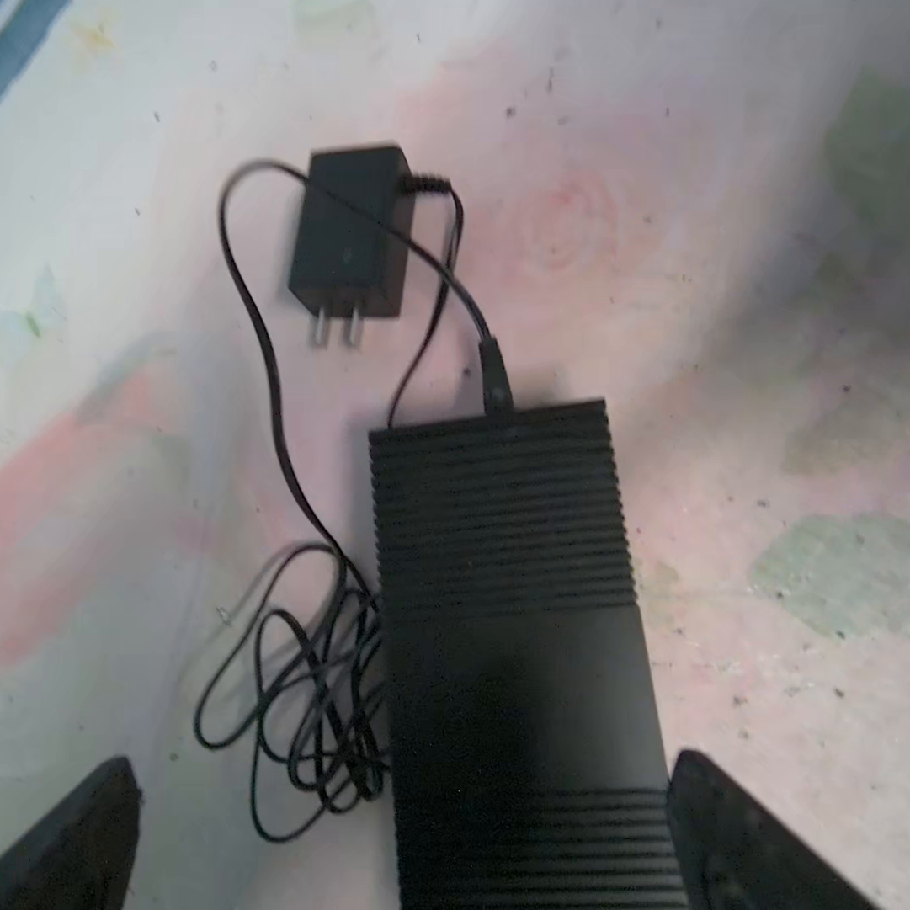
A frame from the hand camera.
How far in the gripper's pointing direction does the switch at (505, 599) lie beyond the fingertips, in centimeters?

about 5.4 centimetres

Do you need to move left to be aligned with the switch at (505, 599)? Return a boolean.

false

